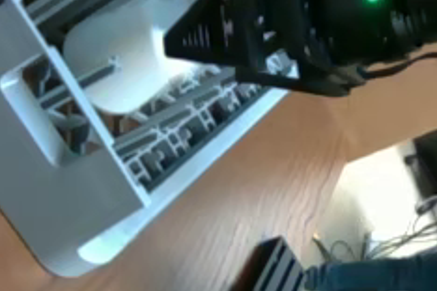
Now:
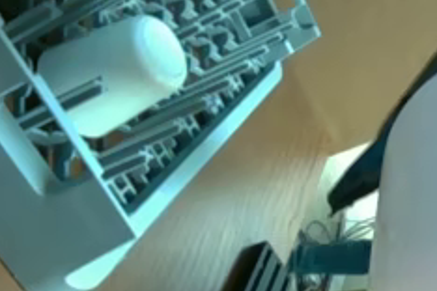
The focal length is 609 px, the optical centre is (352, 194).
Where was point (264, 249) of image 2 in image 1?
[278, 243]
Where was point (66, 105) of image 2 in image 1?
[83, 84]
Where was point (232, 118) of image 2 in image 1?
[247, 115]
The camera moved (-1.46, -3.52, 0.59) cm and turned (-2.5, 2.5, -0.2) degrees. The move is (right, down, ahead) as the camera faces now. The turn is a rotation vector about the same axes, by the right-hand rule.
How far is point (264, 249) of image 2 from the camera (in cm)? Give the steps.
In image 1: (278, 243)
Lens distortion: small
Without the rotation = (278, 243) rotated by (2.5, -2.5, 0.2) degrees = (251, 216)
Shift in y = 216 - 249 = -33 px
Pixels from centre = 216 - 194 = 22 px
Depth = (focal length * move down - pixels from centre * move ahead) / shift = (609 * (-3.52) - 22 * 0.59) / (-33) = (-2143.68 - 12.98) / (-33) = -2156.66 / (-33) = 65.4 cm
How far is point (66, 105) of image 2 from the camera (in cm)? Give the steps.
In image 1: (83, 84)
Lens distortion: small
Without the rotation = (83, 84) rotated by (2.5, -2.5, 0.2) degrees = (48, 53)
Shift in y = 53 - 105 = -52 px
Pixels from centre = 53 - 194 = -141 px
Depth = (focal length * move down - pixels from centre * move ahead) / shift = (609 * (-3.52) - (-141) * 0.59) / (-52) = (-2143.68 - (-83.19)) / (-52) = -2060.49 / (-52) = 39.6 cm
